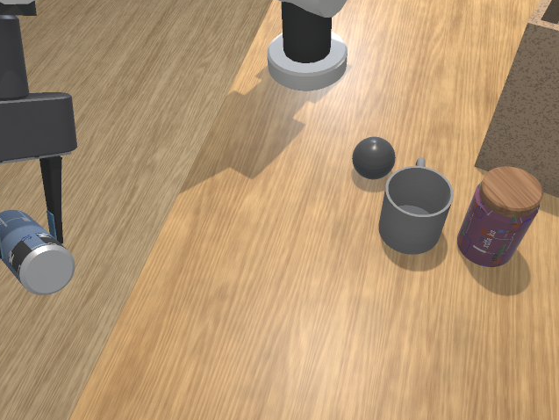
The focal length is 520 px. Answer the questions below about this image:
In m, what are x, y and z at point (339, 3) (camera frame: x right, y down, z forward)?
(0.085, -0.293, 0.750)

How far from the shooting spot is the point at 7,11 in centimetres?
45.3

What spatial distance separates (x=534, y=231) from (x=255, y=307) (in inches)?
14.07

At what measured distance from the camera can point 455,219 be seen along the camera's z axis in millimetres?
671

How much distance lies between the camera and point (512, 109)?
62.9 cm

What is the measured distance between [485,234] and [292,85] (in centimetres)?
39.2

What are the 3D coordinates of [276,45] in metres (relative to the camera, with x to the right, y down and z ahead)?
(-0.004, -0.266, 0.853)

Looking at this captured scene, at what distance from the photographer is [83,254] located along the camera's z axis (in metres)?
1.804

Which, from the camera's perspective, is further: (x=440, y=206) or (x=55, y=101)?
(x=440, y=206)

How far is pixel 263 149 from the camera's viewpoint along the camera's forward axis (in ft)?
2.496

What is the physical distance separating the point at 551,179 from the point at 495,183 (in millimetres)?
161

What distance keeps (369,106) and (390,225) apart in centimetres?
25.5

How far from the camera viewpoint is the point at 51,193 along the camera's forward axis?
547mm

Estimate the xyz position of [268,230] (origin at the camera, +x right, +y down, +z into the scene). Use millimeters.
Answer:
(-15, 27, 673)

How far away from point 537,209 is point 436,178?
11.5 cm

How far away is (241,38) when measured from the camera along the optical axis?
2.525 meters

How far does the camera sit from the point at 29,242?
0.513 m

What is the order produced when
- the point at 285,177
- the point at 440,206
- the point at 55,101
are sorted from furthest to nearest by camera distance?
the point at 285,177
the point at 440,206
the point at 55,101

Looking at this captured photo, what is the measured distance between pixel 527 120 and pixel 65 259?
1.780 ft

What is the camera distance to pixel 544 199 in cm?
68.3

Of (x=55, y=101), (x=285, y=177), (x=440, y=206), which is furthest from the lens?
(x=285, y=177)

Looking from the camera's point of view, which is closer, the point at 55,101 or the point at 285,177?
the point at 55,101
